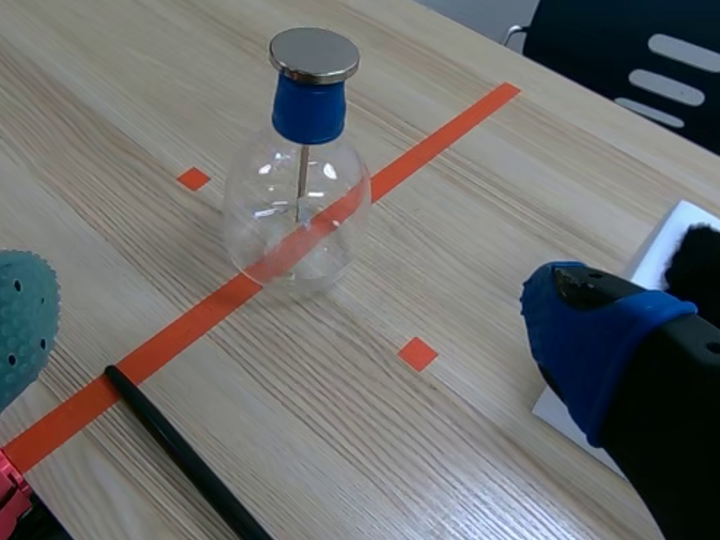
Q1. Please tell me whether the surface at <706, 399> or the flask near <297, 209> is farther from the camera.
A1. flask near <297, 209>

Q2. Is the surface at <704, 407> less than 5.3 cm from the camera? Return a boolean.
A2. false

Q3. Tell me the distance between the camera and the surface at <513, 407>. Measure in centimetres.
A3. 35.3

